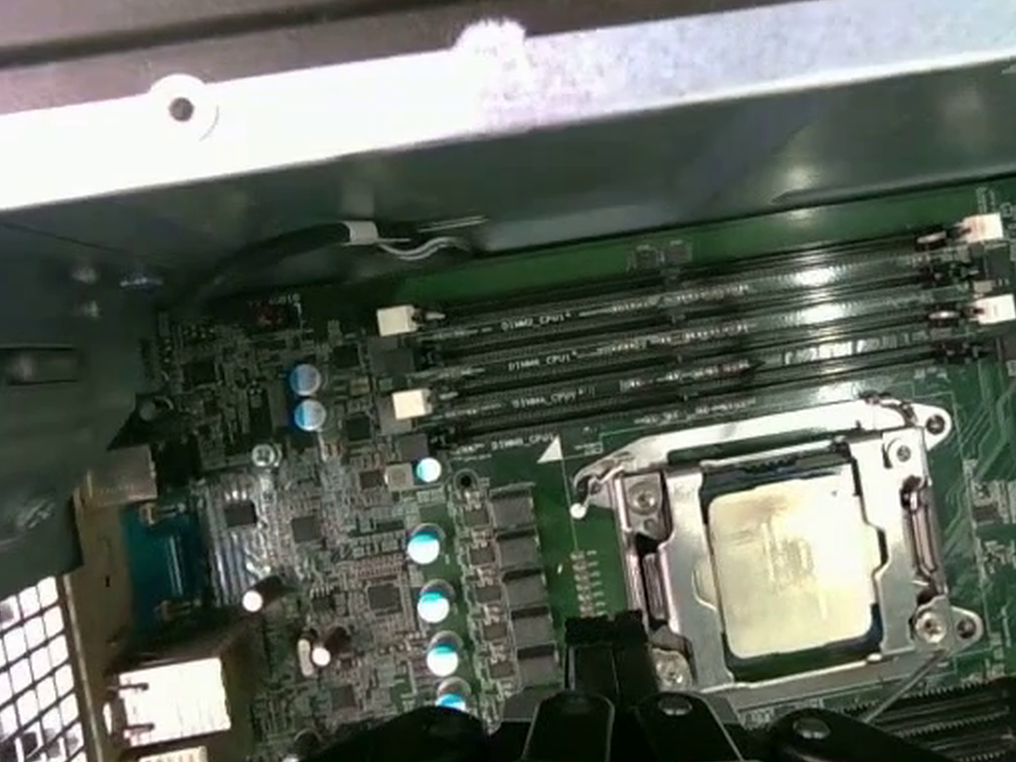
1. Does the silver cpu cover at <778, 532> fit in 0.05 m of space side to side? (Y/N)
N
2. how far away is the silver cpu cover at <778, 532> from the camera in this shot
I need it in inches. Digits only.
7.9
